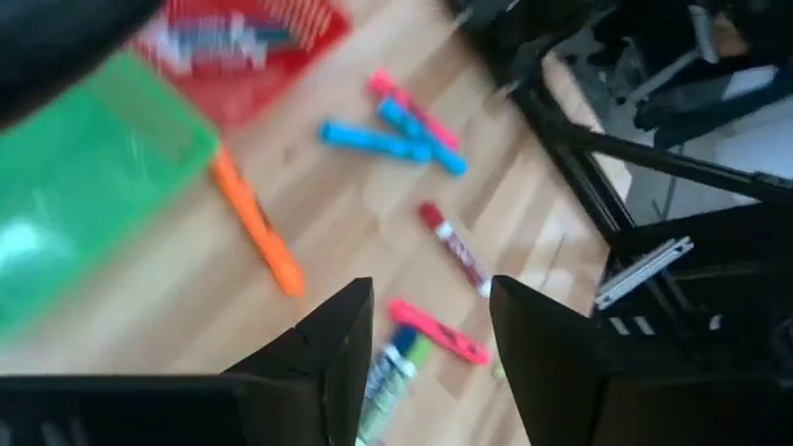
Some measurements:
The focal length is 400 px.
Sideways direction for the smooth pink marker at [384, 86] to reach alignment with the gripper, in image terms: right.
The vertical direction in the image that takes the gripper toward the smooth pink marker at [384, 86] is up.
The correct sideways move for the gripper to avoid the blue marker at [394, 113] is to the right.
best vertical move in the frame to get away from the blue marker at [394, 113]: down
